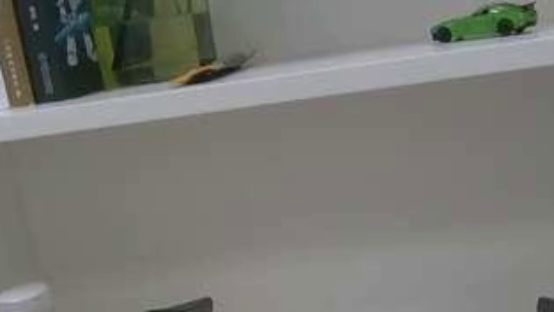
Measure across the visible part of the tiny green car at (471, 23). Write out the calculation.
Real size ≈ 7.8 cm
Opposite edges: (435, 27), (537, 16)
Size in pixels = sqrt((537 - 435)^2 + (27 - 16)^2) = 103 px
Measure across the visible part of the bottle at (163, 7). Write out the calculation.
Real size ≈ 9.7 cm
Opposite edges: (93, 19), (208, 0)
Size in pixels = sqrt((208 - 93)^2 + (19 - 0)^2) = 117 px
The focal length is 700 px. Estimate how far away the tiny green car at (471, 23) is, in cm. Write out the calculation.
Distance = focal length * real size / size in pixels = 700 * 7.8 / 103 = 53.0 cm
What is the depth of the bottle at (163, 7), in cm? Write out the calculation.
Distance = focal length * real size / size in pixels = 700 * 9.7 / 117 = 58.0 cm
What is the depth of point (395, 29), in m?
0.689
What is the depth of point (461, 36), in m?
0.534
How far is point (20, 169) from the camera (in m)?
0.736
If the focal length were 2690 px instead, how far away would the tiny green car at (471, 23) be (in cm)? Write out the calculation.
Distance = focal length * real size / size in pixels = 2690 * 7.8 / 103 = 203.7 cm
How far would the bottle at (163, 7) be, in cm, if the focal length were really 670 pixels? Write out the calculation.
Distance = focal length * real size / size in pixels = 670 * 9.7 / 117 = 55.5 cm
